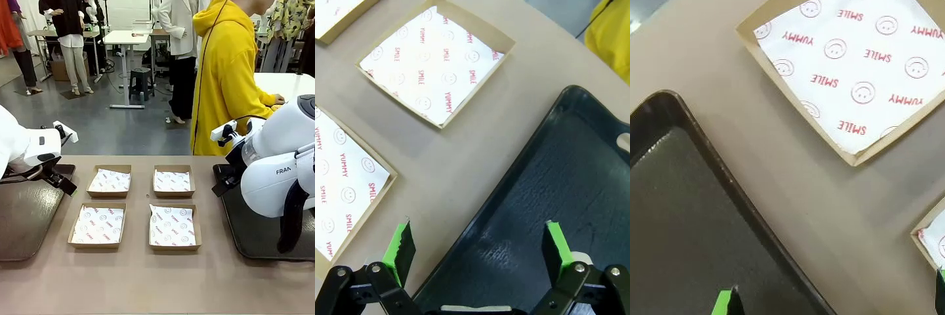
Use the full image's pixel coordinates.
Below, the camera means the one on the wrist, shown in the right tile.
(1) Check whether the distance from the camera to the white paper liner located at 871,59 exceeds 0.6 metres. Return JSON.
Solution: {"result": false}
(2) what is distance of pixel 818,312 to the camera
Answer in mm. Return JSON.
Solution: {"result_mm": 227}
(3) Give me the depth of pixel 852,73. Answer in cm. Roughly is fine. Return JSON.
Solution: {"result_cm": 26}
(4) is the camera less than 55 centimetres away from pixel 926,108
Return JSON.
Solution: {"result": true}
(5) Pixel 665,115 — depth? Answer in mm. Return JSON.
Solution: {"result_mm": 286}
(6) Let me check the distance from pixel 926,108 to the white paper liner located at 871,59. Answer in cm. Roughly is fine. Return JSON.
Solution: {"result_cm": 6}
